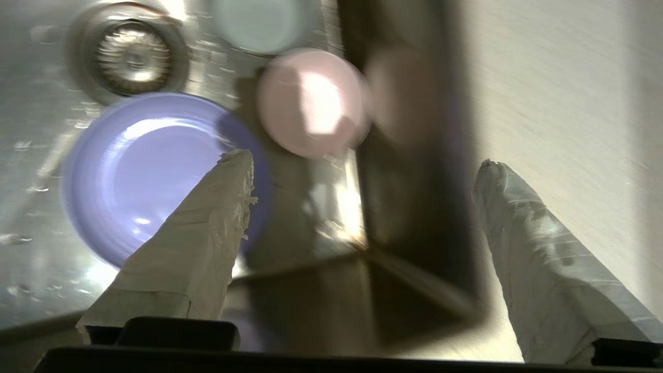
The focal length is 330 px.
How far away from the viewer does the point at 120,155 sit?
0.353 m

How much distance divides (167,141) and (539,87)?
1.188 feet

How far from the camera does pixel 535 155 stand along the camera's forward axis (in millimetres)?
259

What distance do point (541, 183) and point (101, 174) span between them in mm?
417

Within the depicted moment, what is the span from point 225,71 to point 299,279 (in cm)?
26.1

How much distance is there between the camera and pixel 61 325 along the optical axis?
34.5cm

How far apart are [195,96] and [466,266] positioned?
321 millimetres

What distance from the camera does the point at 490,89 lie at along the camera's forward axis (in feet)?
0.814

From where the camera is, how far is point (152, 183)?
366 mm

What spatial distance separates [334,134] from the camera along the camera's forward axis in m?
0.408

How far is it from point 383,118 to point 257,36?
18.0 centimetres

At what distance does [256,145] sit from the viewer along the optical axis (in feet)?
1.282

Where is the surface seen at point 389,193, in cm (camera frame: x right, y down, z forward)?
(6.1, 0.6, 37.1)

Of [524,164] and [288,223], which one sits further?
[288,223]

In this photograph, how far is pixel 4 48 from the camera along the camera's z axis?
32.5 cm

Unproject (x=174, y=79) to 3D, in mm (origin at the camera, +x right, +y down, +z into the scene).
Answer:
(-180, -123, 374)

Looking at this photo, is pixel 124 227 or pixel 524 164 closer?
pixel 524 164

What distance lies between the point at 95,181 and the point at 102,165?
18mm

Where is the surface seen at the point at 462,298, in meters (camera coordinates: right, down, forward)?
(0.106, 0.092, 0.275)

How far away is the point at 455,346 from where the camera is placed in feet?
0.800
